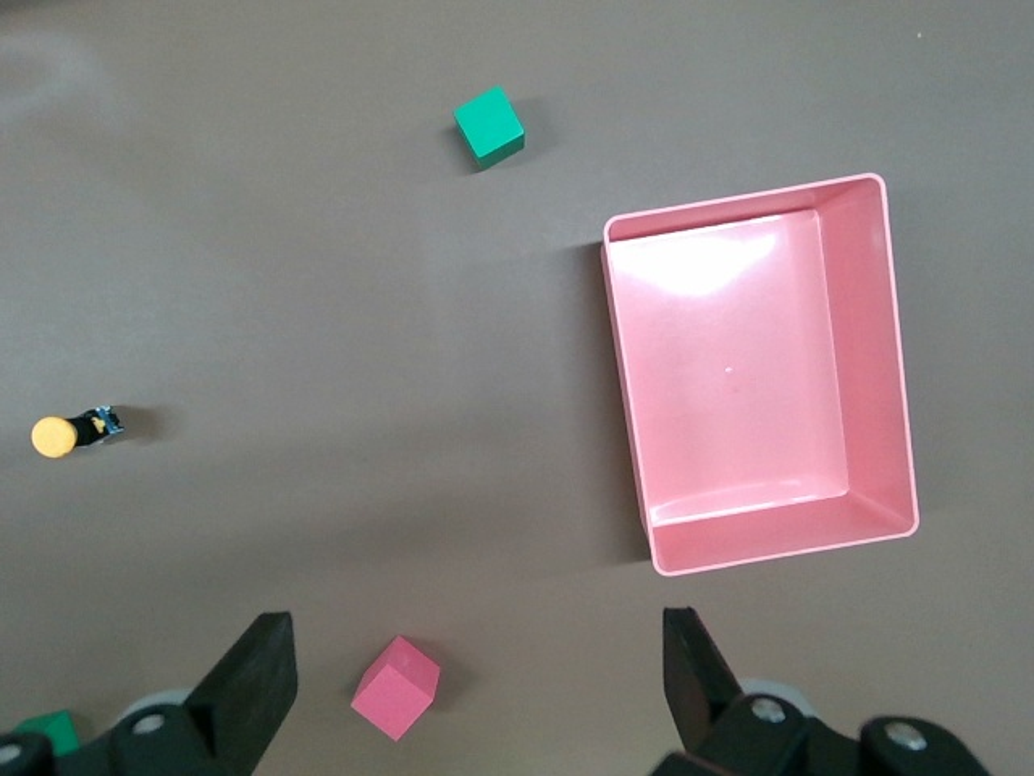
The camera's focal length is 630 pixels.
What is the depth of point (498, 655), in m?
0.678
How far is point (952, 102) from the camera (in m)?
0.609
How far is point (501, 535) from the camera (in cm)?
66.1
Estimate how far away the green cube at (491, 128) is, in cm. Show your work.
Actual span ≈ 5.8 cm
Opposite edges: (475, 98), (506, 157)
Span in the image = sqrt((506 - 475)^2 + (157 - 98)^2) = 67 px
Distance from the camera = focal length * actual span / span in the image = 630 * 5.8 / 67 = 54.5 cm
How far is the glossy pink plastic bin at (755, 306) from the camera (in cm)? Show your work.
Actual span ≈ 32.7 cm
Opposite edges: (739, 197), (794, 554)
Span in the image = sqrt((794 - 739)^2 + (554 - 197)^2) = 361 px
Distance from the camera = focal length * actual span / span in the image = 630 * 32.7 / 361 = 57.1 cm
